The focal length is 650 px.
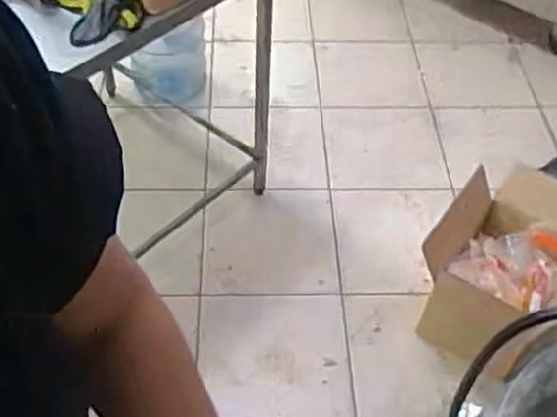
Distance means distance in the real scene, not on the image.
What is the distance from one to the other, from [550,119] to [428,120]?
1.389 feet

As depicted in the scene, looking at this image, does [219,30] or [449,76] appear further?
[219,30]

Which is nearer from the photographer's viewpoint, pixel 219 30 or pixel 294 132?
pixel 294 132

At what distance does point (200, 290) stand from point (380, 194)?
68.1cm

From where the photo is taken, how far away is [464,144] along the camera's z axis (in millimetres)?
2260

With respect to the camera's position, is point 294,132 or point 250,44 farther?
point 250,44

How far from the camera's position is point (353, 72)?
2529mm

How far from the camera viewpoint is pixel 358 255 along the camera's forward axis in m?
1.945

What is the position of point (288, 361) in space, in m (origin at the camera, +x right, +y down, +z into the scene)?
(0.027, 0.401, 1.696)

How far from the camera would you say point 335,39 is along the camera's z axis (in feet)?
8.745

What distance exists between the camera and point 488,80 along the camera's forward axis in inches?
96.80

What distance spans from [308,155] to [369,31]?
0.740 m

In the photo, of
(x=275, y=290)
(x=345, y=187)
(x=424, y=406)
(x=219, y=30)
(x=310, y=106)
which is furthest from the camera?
(x=219, y=30)

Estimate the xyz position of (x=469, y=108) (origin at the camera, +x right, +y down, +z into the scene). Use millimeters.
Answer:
(693, -361, 2391)

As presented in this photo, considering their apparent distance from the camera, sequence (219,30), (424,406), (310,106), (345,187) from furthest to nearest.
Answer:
(219,30)
(310,106)
(345,187)
(424,406)

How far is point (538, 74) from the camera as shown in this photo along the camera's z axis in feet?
8.105

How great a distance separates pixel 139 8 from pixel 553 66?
1829 mm

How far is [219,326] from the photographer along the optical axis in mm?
1753

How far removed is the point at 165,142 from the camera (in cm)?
223.1

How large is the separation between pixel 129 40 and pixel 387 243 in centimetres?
101.9

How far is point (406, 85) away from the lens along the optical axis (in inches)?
96.90

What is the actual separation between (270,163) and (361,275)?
0.521 metres

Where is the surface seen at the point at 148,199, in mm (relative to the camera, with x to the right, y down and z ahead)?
(-420, -28, 2093)
